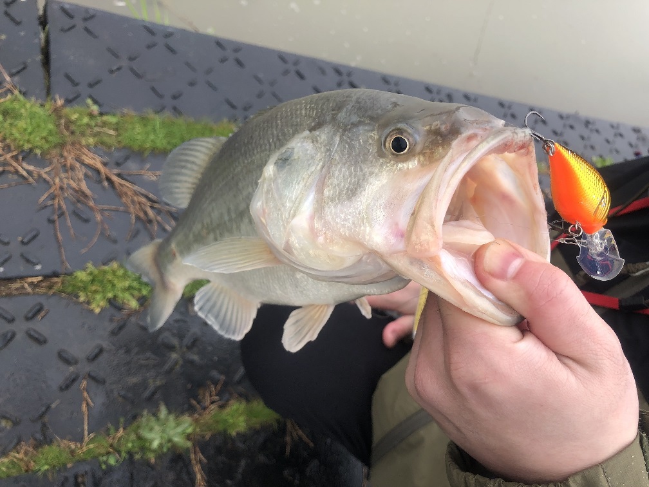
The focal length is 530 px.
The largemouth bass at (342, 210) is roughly 0.113 metres across.
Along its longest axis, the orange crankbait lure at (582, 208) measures 0.091 metres.
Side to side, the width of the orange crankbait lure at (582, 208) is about 0.026 metres.
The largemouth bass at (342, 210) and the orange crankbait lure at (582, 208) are 0.119 metres apart.
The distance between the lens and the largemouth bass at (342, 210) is 0.254 metres.
